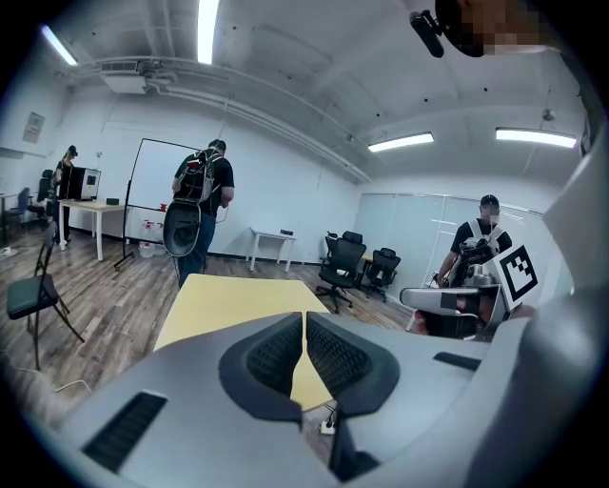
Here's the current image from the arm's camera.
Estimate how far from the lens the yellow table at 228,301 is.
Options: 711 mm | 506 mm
506 mm
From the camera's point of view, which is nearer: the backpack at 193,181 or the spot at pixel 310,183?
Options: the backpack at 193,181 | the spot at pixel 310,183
the backpack at 193,181
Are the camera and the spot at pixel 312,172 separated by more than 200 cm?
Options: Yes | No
Yes
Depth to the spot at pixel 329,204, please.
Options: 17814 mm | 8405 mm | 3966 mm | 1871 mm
3966 mm
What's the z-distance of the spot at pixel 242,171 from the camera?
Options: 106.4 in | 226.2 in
106.4 in
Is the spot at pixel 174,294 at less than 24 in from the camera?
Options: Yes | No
No
